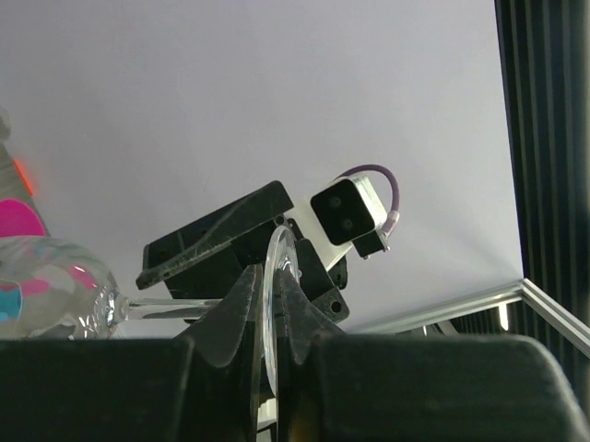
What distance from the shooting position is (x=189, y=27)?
690mm

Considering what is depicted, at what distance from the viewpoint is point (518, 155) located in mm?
2824

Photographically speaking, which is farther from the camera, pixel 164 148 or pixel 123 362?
pixel 164 148

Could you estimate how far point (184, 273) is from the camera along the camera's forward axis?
257 mm

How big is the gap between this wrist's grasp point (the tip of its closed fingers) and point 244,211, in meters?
0.108

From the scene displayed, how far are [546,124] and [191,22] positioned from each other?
8.054 feet

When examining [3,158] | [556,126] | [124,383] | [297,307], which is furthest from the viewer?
[556,126]

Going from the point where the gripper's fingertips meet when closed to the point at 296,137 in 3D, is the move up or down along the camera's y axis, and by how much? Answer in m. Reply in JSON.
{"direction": "up", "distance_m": 0.180}

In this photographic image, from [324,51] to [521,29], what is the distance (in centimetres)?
227.6

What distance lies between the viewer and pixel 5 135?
1.311 ft

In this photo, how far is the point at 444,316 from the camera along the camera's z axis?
0.926 meters

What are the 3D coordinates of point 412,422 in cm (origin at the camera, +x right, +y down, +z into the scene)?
(0.9, 1.5, 3.1)

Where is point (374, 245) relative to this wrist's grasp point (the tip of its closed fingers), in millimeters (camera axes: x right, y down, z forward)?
(68, -1, 140)

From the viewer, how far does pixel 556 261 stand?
2776 millimetres

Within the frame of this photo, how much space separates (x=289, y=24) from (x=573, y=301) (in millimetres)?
2879

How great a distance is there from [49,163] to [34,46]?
21.1cm

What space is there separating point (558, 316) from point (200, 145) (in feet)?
2.576

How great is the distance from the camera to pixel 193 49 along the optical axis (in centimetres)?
70.3

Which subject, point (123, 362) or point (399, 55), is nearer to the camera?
point (123, 362)

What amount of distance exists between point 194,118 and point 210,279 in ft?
1.807

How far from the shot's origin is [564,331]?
2.603 feet

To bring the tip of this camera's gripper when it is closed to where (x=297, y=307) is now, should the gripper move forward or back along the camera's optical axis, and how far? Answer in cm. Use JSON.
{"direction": "back", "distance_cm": 5.1}

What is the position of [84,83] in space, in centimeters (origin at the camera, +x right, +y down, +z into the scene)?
(-38.6, -25.2, 70.5)

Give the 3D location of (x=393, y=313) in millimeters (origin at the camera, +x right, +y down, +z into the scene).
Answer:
(226, 215, 936)

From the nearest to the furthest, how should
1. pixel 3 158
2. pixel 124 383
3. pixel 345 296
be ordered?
pixel 124 383, pixel 3 158, pixel 345 296

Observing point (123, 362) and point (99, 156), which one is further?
point (99, 156)

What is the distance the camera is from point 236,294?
0.351 ft
